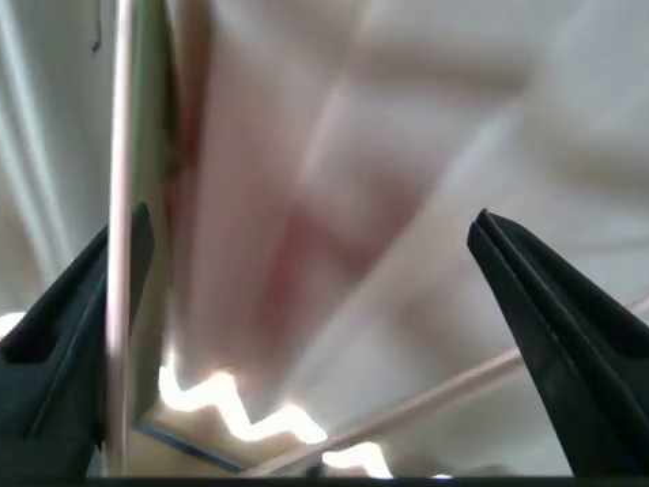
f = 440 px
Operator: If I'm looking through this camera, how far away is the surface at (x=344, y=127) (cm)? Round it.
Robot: It's 35 centimetres away.
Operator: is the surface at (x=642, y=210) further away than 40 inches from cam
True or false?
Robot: False
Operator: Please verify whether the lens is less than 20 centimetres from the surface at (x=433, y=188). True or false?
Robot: False
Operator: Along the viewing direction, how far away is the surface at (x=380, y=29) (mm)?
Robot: I'd estimate 284 millimetres.
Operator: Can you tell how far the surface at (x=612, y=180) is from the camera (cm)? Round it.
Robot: It's about 37 centimetres away.
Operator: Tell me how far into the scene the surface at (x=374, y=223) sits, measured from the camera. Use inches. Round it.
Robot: 17 inches, roughly.
